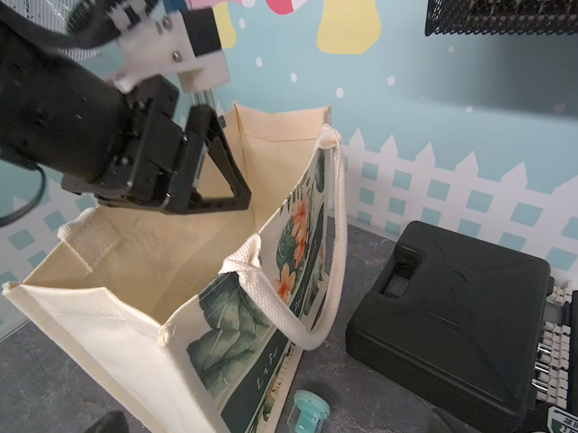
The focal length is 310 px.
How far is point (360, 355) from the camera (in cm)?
39.4
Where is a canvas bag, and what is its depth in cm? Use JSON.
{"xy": [186, 308], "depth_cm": 17.0}
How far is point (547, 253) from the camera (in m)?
0.449
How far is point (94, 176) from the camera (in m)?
0.182
